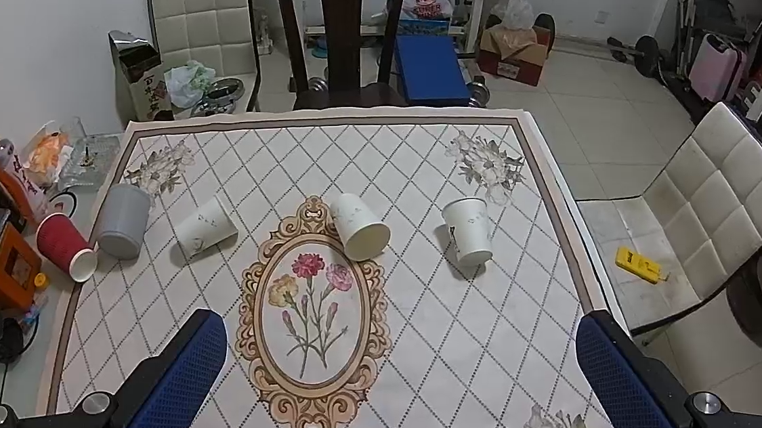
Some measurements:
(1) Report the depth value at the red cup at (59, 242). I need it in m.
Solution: About 0.515 m.
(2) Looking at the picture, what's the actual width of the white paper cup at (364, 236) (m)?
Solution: I'd say 0.063 m.
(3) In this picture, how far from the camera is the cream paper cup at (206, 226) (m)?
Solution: Estimated at 0.586 m.
